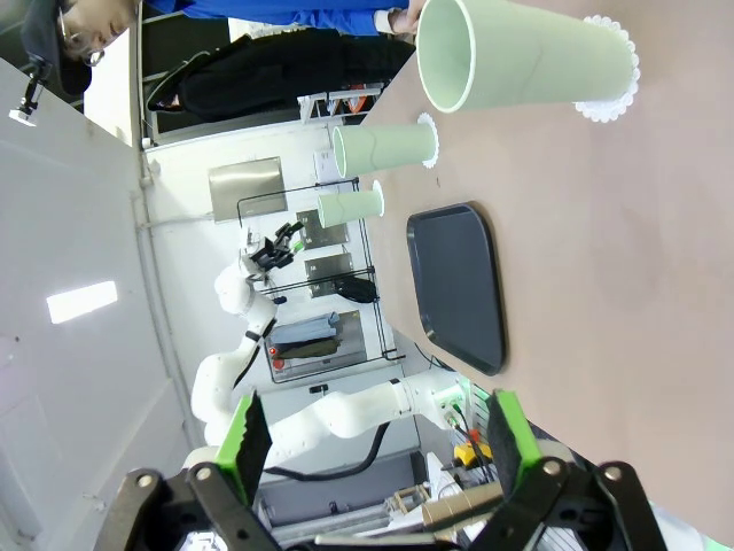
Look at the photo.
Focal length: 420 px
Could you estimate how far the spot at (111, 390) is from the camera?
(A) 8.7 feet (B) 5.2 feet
A
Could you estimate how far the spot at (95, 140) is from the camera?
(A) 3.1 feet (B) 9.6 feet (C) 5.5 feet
B
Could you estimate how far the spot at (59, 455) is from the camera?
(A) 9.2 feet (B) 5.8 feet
B
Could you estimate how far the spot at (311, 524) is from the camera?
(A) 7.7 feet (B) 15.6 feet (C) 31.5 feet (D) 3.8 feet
B
